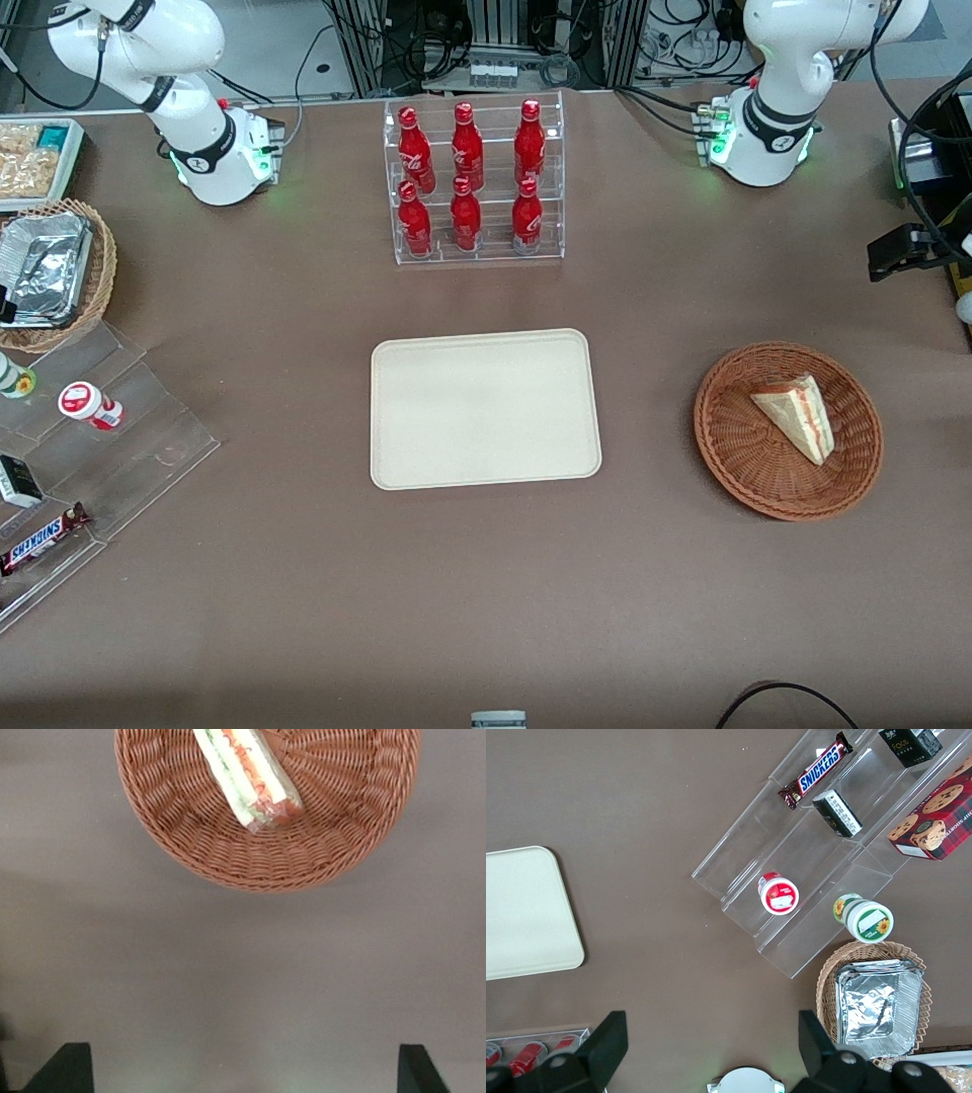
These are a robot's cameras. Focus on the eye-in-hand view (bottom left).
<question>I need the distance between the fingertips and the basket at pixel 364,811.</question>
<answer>412 millimetres.</answer>
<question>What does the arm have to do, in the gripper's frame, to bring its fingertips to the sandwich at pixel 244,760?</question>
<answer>24 millimetres to the left; 111 millimetres up; 322 millimetres forward.</answer>
